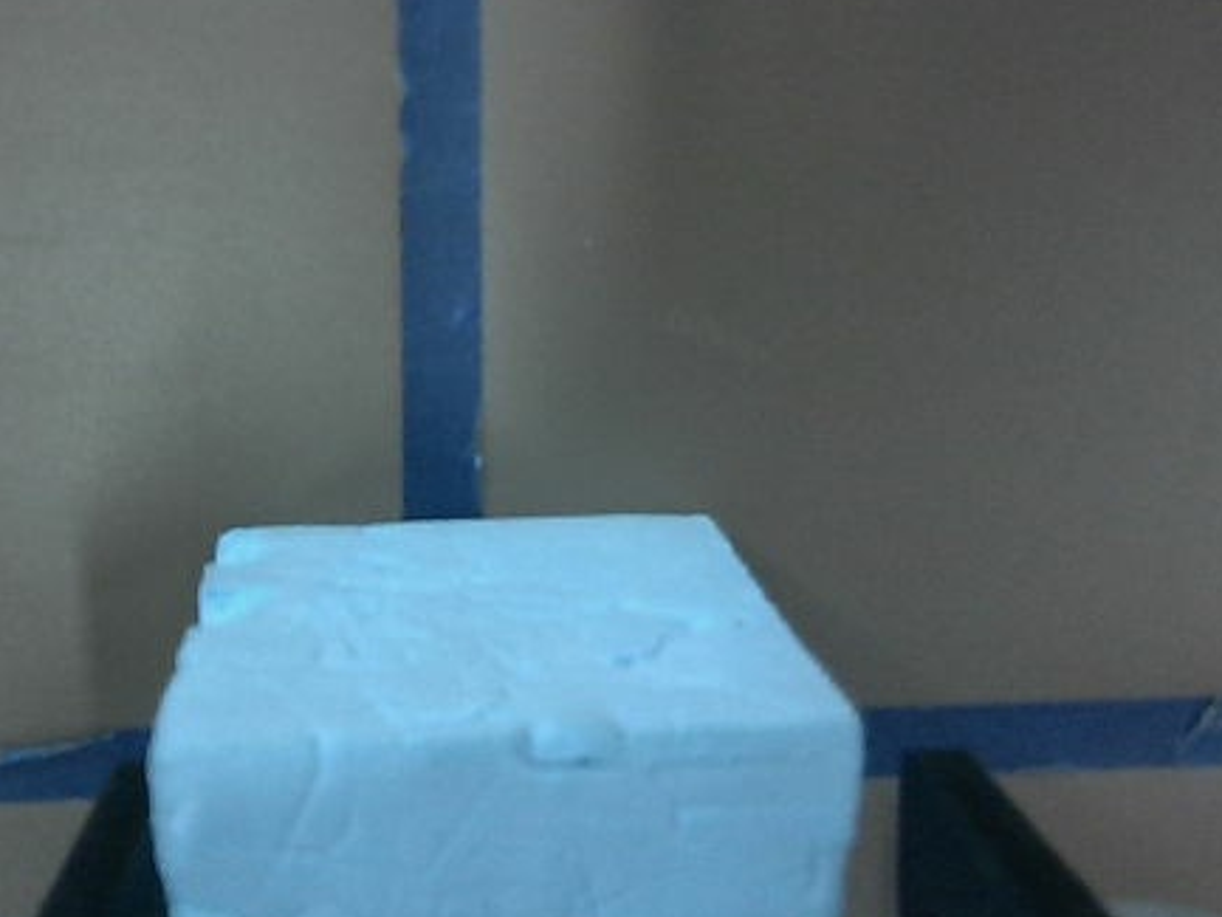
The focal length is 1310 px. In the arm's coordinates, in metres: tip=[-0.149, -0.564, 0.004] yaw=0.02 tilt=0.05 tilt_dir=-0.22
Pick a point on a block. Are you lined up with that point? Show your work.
Block: at (498, 760)
Where the gripper would land: (525, 755)
Gap right in the picture ~ -0.008 m
Gap up in the picture ~ 0.027 m
Picture right, in the arm's axes = (cos(yaw), sin(yaw)) = (cos(0.02), sin(0.02)) = (1.000, 0.020)
Picture up, in the arm's axes = (-sin(yaw), cos(yaw)) = (-0.020, 1.000)
Move = gap right * picture right + gap up * picture up = -0.008 * (1.000, 0.020) + 0.027 * (-0.020, 1.000) = (-0.009, 0.027) m
Goal = tip + move = (-0.149, -0.564) + (-0.009, 0.027) = (-0.158, -0.537) m
Length of the move = sqrt((-0.009)**2 + 0.027**2) = 0.028 m
Lined up (within 0.02 m)? 0.028 >= 0.02, so no
